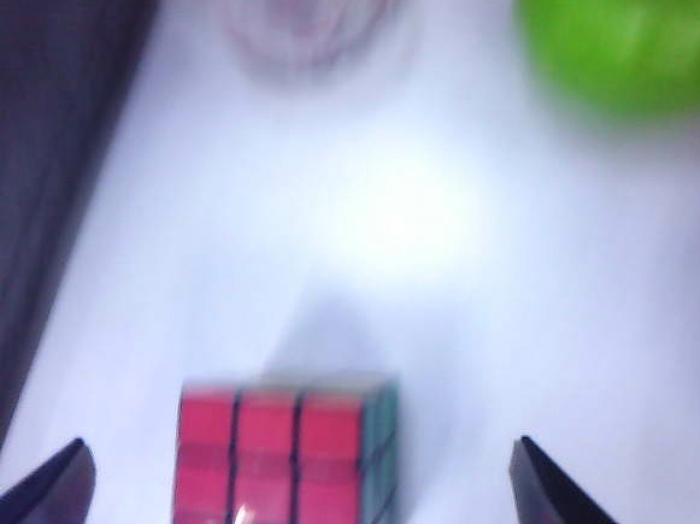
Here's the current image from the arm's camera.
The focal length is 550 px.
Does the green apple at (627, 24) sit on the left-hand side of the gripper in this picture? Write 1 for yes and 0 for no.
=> 0
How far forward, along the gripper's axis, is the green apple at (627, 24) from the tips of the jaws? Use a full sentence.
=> Depth-wise, along the approach, the green apple at (627, 24) lies in front of the fingers by 9.5 cm.
